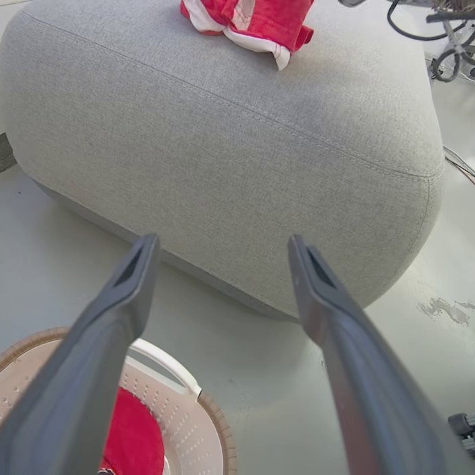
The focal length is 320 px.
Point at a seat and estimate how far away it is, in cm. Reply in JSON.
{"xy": [219, 131], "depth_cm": 30.6}
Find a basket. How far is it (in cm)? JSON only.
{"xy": [181, 422], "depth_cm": 31.9}
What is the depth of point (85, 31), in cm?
32.7
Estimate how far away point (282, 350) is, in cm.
48.7
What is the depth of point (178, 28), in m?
0.339
